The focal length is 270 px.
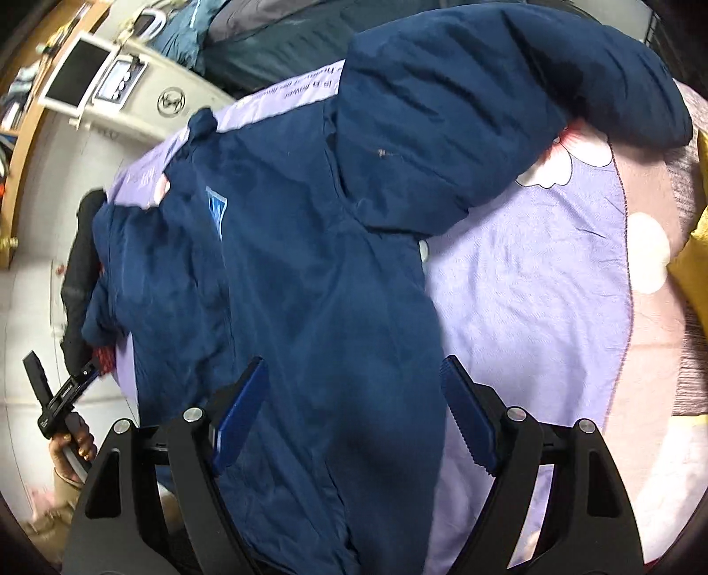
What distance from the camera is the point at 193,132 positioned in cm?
29.6

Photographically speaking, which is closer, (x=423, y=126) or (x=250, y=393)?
(x=250, y=393)

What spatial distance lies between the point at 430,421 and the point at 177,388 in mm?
370

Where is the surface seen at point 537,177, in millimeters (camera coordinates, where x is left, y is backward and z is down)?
(-172, -193, -104)

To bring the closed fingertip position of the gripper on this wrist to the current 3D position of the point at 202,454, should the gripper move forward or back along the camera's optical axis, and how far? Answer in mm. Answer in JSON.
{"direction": "back", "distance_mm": 73}

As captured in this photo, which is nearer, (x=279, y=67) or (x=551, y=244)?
(x=551, y=244)

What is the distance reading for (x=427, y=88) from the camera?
0.168 m

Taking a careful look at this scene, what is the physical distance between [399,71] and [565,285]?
22.7cm

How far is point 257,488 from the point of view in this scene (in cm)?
26.5

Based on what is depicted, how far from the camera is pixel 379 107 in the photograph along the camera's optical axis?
0.634 feet

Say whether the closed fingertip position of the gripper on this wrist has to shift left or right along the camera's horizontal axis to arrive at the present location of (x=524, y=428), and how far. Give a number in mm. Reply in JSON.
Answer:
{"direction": "right", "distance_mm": 50}

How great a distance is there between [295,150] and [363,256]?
0.133 metres

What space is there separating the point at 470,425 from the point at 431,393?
11.4cm

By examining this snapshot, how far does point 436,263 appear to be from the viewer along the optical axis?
0.778ft

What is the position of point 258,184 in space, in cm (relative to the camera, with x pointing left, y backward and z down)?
(9.6, -25.7, -10.9)

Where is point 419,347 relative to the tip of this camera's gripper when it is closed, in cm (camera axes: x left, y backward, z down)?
(-4.9, -6.5, 0.6)

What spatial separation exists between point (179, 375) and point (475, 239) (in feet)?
1.389

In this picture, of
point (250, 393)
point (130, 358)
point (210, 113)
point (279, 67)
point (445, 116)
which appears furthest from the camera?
point (279, 67)

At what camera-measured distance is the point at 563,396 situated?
169mm

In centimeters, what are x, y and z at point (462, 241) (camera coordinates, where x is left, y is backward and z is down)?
(-9.9, -22.8, -4.3)

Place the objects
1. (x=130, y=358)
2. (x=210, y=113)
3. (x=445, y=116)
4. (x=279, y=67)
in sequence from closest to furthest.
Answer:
(x=445, y=116), (x=210, y=113), (x=130, y=358), (x=279, y=67)

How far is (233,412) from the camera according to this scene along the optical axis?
0.074 meters

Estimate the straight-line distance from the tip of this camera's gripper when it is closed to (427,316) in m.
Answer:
0.091

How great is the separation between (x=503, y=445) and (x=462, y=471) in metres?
0.192

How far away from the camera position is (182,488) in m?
0.041

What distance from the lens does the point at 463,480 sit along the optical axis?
194 mm
